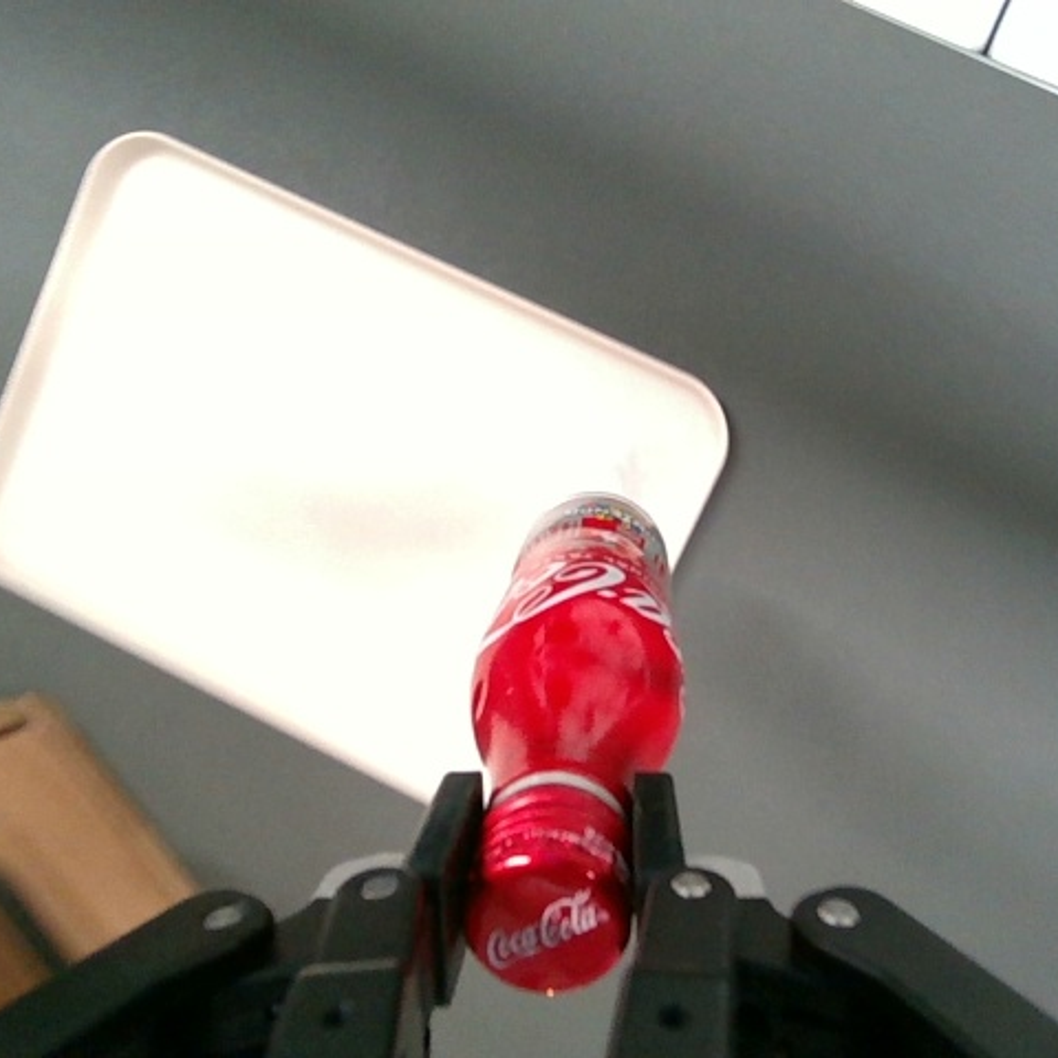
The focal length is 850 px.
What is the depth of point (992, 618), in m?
0.44
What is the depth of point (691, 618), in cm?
45.5
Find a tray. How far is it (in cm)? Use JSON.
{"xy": [305, 463], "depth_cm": 46.6}
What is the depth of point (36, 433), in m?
0.48
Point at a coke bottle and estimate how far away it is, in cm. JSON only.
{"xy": [578, 673], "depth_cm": 16.4}
